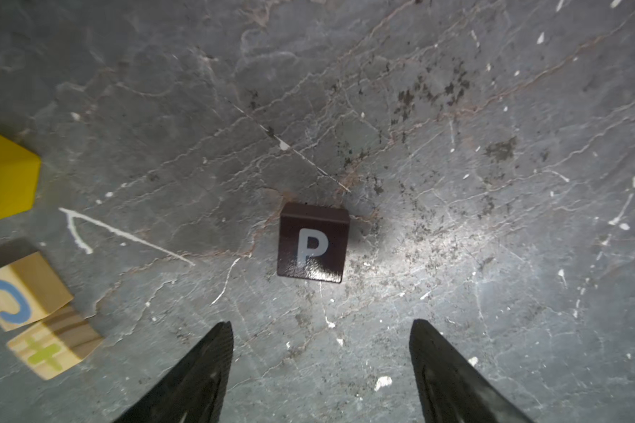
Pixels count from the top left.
Measured from the fingertips in the gripper frame, the yellow block at (56,343) lies 6 inches left, 1 inch down and 1 inch forward.
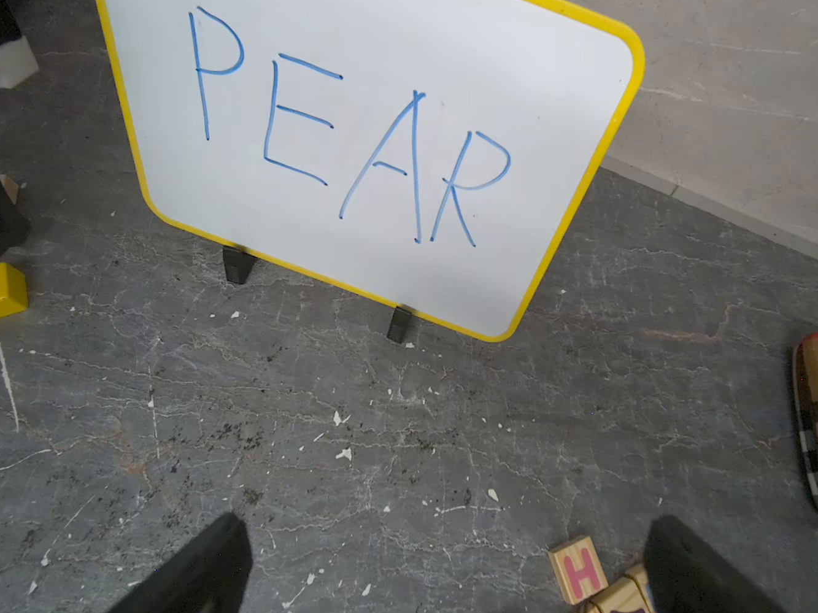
Measured from the fingertips in the gripper frame, the block at (572,559) lies 3 inches right, 7 inches down and 5 inches forward.
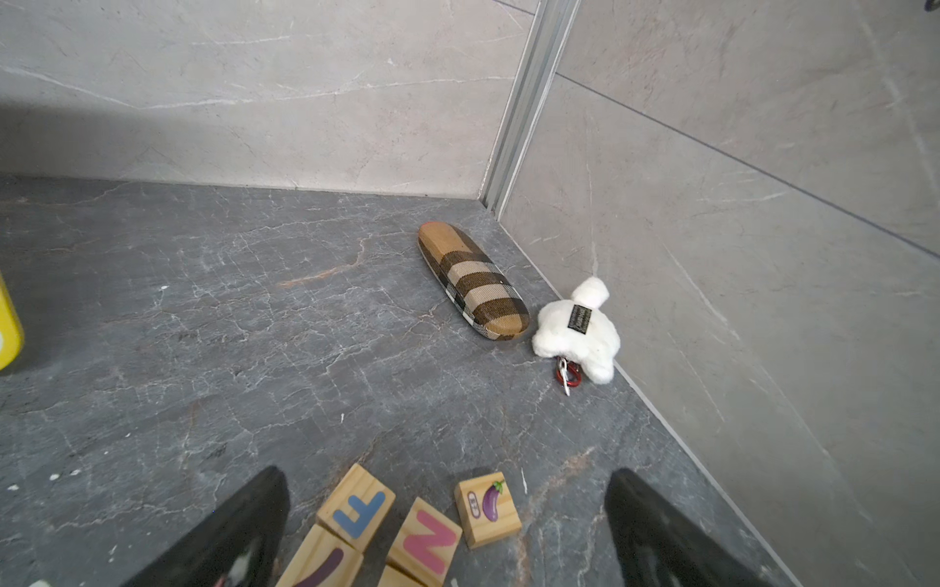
Measured from the fingertips in the gripper frame, the block at (491,520) lies 1 inch right, 4 inches down and 2 inches forward.
